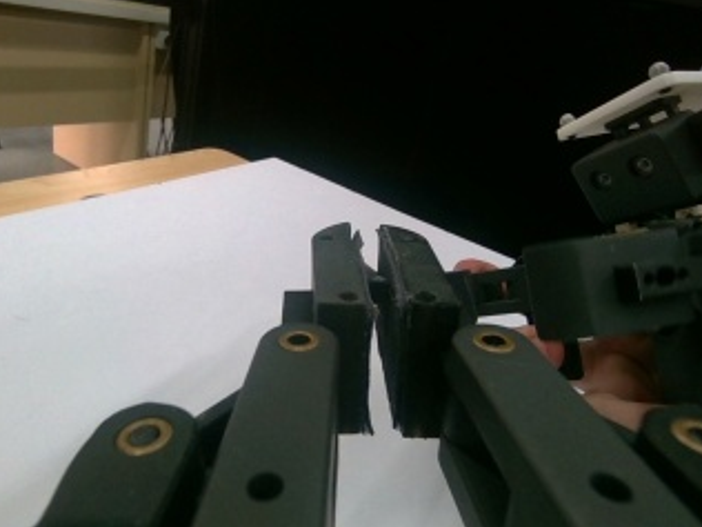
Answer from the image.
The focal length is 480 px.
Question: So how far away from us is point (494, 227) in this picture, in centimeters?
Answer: 109.0 cm.

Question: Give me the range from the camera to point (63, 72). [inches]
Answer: 57.4 in.

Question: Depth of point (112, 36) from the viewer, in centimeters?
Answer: 153.5 cm.

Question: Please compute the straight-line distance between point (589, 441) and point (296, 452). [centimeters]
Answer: 3.3 cm.

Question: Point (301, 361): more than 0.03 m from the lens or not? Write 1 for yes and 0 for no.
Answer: 1

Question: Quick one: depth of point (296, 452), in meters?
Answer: 0.053 m.

